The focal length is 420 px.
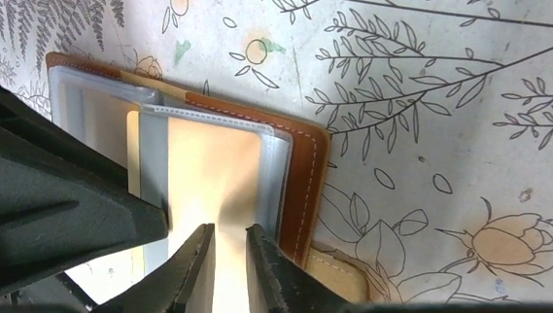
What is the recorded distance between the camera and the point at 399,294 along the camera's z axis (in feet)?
0.42

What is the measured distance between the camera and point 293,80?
0.13 m

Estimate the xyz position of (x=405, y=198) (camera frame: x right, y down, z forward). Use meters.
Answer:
(0.036, 0.012, 0.122)

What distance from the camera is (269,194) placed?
141mm

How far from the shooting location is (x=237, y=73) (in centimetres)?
14.6

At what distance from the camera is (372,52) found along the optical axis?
0.388 ft

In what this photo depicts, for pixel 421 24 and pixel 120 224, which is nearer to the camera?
pixel 421 24

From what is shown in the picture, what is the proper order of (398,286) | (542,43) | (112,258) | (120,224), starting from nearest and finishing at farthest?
(542,43) → (398,286) → (120,224) → (112,258)

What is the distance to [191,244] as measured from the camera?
0.12m

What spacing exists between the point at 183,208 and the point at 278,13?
0.08 m

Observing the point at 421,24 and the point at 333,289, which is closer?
the point at 421,24

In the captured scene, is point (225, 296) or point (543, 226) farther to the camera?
point (225, 296)

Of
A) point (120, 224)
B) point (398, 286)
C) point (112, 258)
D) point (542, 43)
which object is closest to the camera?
point (542, 43)

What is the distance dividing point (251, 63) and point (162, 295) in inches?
3.41

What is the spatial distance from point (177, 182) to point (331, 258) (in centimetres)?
6.5

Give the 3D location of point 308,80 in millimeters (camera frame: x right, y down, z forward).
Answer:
(9, -23, 131)

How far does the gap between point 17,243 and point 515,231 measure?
0.509 feet

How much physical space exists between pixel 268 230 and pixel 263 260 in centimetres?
4.2

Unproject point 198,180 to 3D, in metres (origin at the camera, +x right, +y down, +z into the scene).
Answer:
(-0.029, 0.009, 0.155)

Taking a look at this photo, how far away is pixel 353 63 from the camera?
0.12 m

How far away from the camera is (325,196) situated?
5.39 inches

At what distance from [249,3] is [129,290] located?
0.10 meters

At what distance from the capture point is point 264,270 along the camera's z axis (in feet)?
0.32
